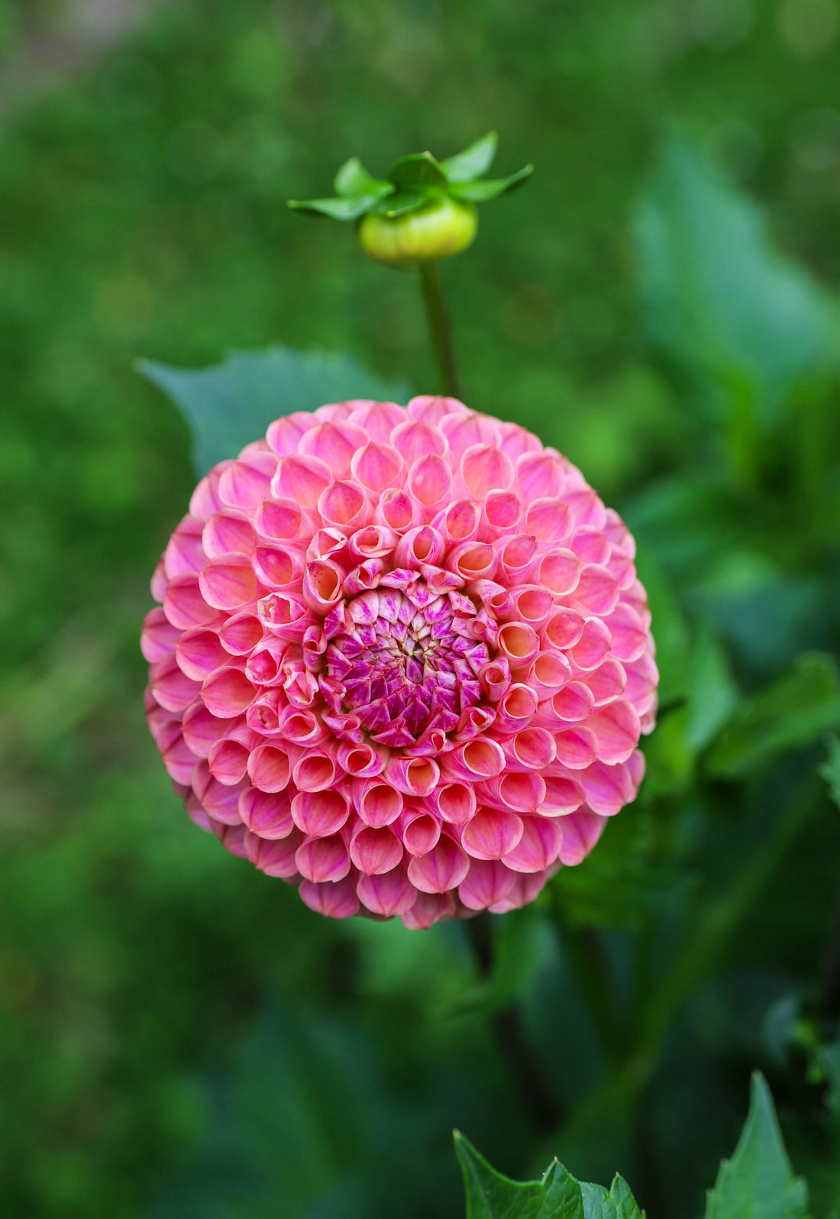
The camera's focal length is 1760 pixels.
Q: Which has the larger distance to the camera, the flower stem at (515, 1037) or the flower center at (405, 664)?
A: It would be the flower stem.
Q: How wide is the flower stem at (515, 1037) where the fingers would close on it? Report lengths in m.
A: The flower stem at (515, 1037): about 0.006 m.
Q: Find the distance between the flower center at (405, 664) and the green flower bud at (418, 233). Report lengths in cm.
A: Looks like 7.7 cm.
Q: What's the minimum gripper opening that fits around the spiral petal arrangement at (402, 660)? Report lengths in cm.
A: Around 8.7 cm across.
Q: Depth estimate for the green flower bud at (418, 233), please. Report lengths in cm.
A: It's roughly 30.5 cm from the lens.
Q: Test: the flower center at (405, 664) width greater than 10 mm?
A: Yes
